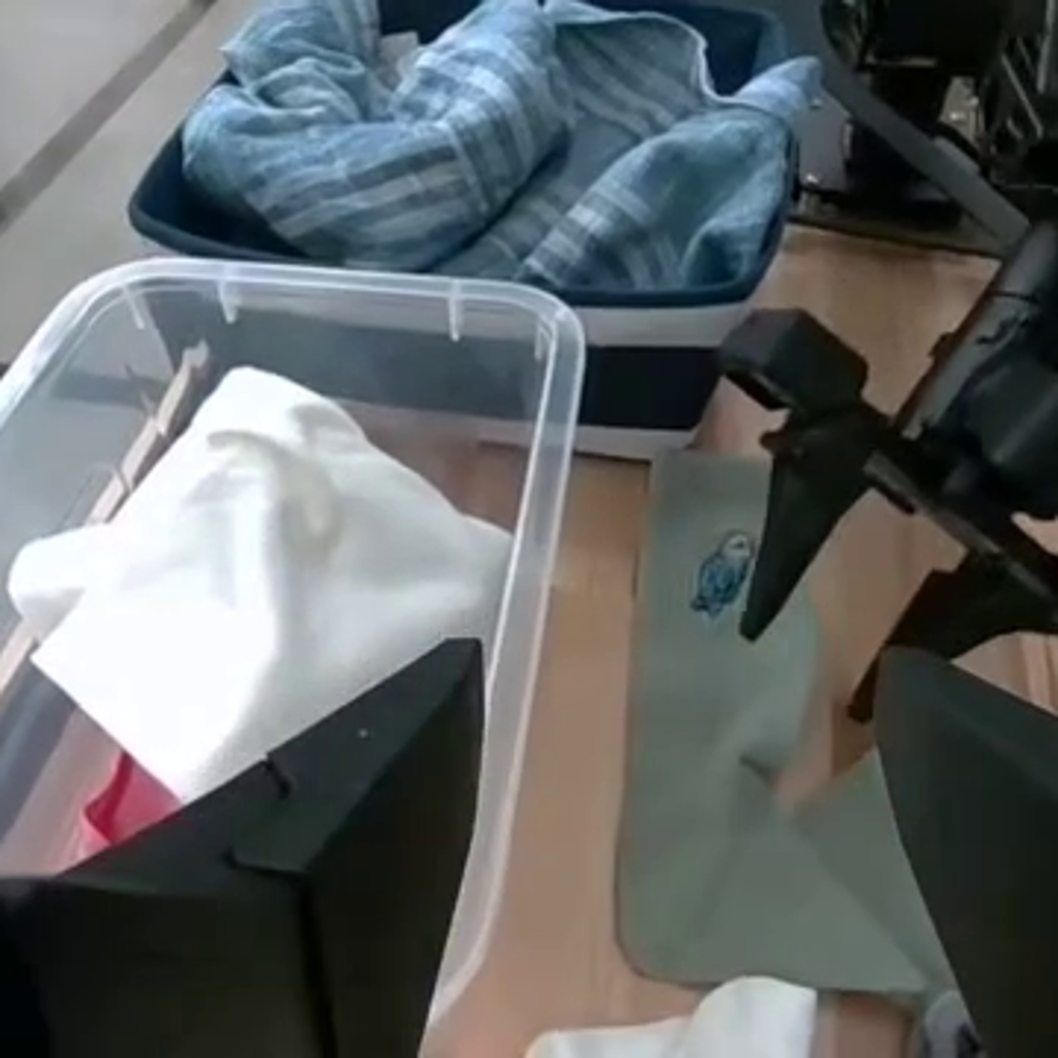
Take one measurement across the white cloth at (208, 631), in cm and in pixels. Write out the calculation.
True size ~ 11.3 cm
Edges: (101, 723), (404, 467)
Apparent size = sqrt((404 - 101)**2 + (723 - 467)**2) = 397 px
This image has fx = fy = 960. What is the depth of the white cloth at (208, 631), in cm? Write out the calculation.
Distance = focal length * true size / apparent size = 960 * 11.3 / 397 = 27.3 cm
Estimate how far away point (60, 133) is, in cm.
228.1
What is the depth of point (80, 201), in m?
2.095
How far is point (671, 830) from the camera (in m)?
0.376
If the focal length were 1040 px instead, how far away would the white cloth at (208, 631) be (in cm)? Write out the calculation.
Distance = focal length * true size / apparent size = 1040 * 11.3 / 397 = 29.6 cm
